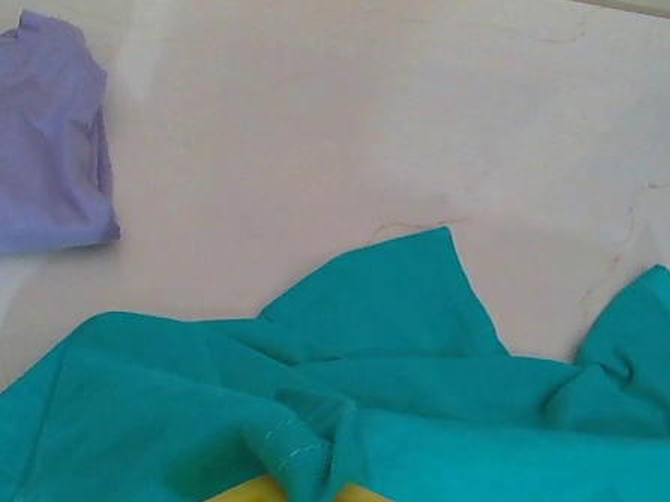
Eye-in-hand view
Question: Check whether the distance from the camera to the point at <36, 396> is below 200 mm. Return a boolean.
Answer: False

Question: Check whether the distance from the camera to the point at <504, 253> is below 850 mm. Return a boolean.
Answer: True

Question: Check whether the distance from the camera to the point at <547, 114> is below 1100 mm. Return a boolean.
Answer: True

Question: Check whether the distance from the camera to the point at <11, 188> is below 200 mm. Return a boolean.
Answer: False

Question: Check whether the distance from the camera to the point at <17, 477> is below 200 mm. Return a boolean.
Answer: False

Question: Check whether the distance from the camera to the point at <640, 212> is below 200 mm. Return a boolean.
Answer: False

